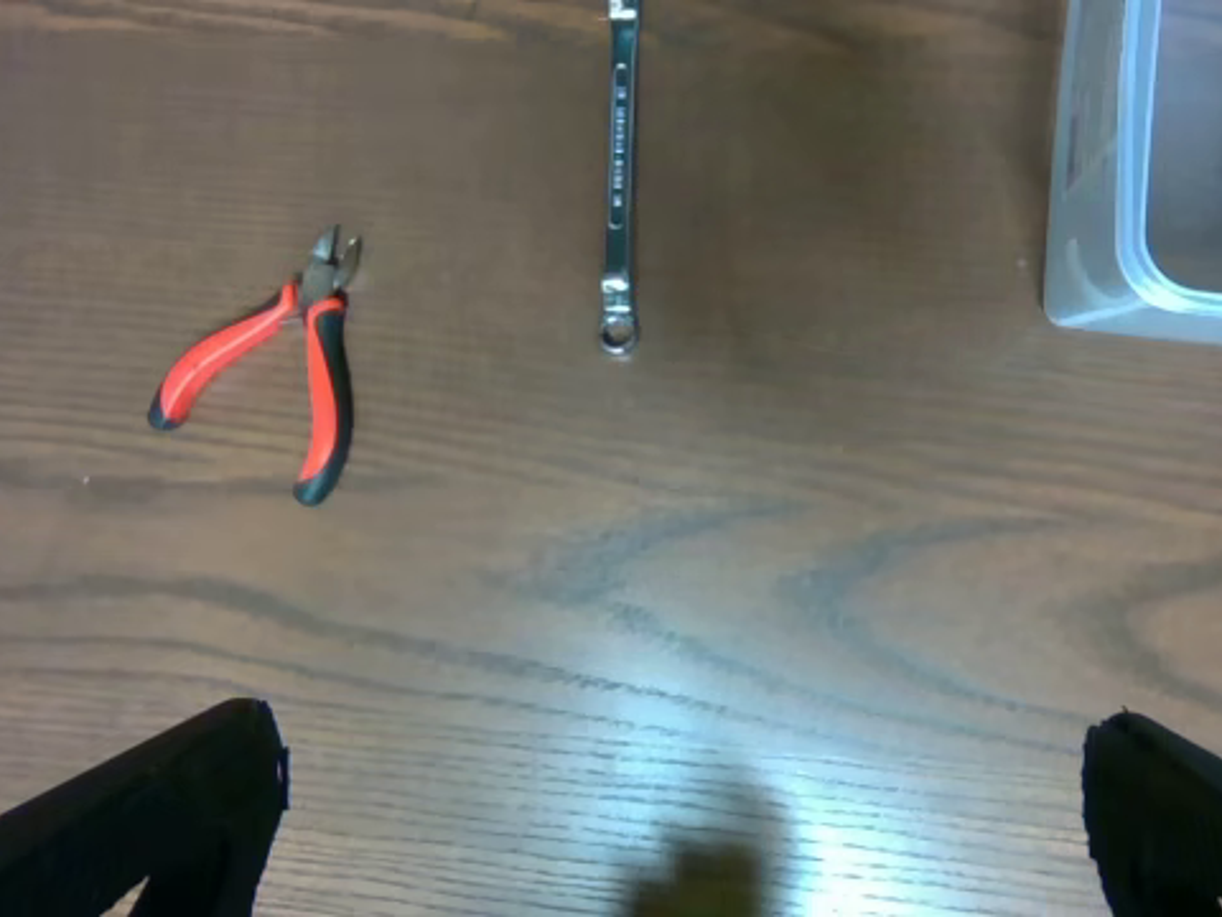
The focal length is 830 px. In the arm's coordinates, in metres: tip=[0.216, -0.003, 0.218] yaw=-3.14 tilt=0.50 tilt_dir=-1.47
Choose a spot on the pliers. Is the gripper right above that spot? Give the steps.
Pliers: at (309, 301)
Where the gripper would land: (714, 571)
Error right in the picture ≈ -0.165 m
Error up in the picture ≈ 0.106 m
Picture right, in the arm's axes = (cos(yaw), sin(yaw)) = (cos(-3.14), sin(-3.14)) = (-1.000, -0.002)
Picture up, in the arm's axes = (-sin(yaw), cos(yaw)) = (0.002, -1.000)
Move = error right * picture right + error up * picture up = -0.165 * (-1.000, -0.002) + 0.106 * (0.002, -1.000) = (0.165, -0.106) m
Target = tip + move = (0.216, -0.003) + (0.165, -0.106) = (0.381, -0.109) m
Distance to move = sqrt(0.165^2 + (-0.106)^2) = 0.196 m
Lined up (within 0.02 m)? 0.196 >= 0.02, so no
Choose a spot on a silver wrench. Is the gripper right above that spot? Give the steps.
Silver wrench: at (619, 319)
Where the gripper would land: (714, 571)
Error right in the picture ≈ -0.038 m
Error up in the picture ≈ 0.099 m
Picture right, in the arm's axes = (cos(yaw), sin(yaw)) = (cos(-3.14), sin(-3.14)) = (-1.000, -0.002)
Picture up, in the arm's axes = (-sin(yaw), cos(yaw)) = (0.002, -1.000)
Move = error right * picture right + error up * picture up = -0.038 * (-1.000, -0.002) + 0.099 * (0.002, -1.000) = (0.038, -0.099) m
Target = tip + move = (0.216, -0.003) + (0.038, -0.099) = (0.254, -0.102) m
Distance to move = sqrt(0.038^2 + (-0.099)^2) = 0.106 m
Lined up (within 0.02 m)? 0.106 >= 0.02, so no
